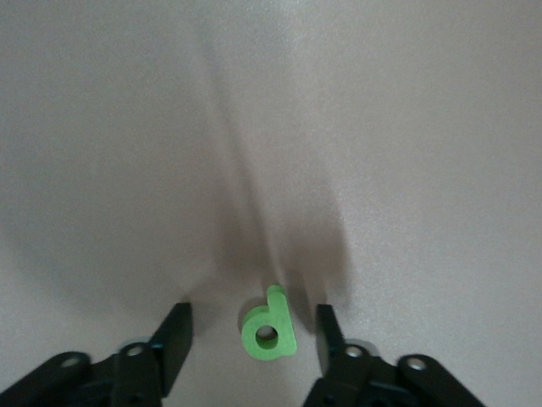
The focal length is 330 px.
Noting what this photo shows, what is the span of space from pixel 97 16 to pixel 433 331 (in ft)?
0.647

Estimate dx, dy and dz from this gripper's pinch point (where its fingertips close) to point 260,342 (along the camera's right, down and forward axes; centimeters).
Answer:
(0.4, -0.1, -1.7)

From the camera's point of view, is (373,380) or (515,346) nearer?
(373,380)

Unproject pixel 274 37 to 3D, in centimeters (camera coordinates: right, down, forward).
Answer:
(0.0, -6.7, 13.0)

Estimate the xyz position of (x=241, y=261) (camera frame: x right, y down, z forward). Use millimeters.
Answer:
(-14, 24, 145)

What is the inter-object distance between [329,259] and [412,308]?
1.84 inches

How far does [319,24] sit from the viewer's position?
129 millimetres

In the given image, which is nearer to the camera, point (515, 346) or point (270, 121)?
point (270, 121)

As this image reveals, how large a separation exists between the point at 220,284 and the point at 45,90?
0.353 feet

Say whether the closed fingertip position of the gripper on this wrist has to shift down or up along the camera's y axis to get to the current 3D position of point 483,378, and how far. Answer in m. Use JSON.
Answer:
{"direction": "down", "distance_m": 0.021}

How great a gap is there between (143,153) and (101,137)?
0.060ft

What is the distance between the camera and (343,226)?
144 millimetres

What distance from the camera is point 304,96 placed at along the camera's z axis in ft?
0.439

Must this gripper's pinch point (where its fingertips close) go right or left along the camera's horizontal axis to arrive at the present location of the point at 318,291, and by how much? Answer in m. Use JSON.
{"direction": "right", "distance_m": 0.031}

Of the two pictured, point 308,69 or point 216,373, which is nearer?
point 308,69

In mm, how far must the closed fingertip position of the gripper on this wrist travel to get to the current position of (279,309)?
31

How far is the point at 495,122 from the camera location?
13.7 cm

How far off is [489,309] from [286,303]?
0.312 feet

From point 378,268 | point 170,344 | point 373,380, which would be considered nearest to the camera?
point 373,380

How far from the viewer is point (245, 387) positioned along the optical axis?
6.14 inches

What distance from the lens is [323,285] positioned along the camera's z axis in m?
0.148

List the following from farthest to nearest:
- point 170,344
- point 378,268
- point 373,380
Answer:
point 378,268 > point 170,344 > point 373,380

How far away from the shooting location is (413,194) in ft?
0.465

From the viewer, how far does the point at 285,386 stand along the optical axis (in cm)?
15.6

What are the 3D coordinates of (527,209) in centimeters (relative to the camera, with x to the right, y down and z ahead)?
(11.2, 0.1, 14.4)

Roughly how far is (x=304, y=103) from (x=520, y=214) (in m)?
0.108

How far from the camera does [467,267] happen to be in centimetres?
14.8
